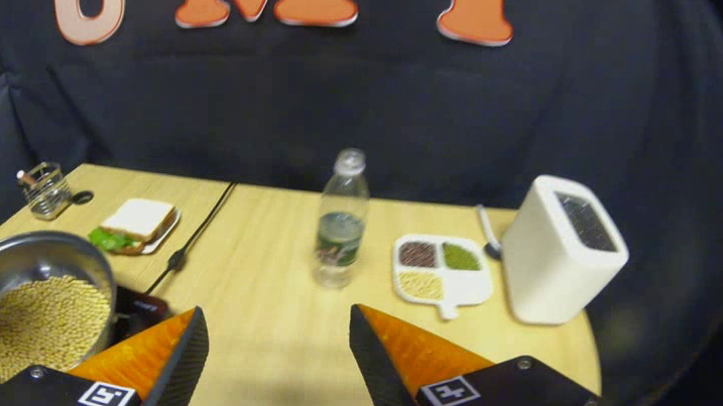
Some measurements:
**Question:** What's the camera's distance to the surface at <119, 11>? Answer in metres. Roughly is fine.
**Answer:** 0.43 m

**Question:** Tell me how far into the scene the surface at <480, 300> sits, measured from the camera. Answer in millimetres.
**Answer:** 430 mm

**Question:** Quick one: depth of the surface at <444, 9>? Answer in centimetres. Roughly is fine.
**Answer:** 44 cm

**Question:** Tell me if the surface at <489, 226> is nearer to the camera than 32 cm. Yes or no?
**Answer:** No

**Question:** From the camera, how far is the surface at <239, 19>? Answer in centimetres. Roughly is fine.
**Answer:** 45 cm

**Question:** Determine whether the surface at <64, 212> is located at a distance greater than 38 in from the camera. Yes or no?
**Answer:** No

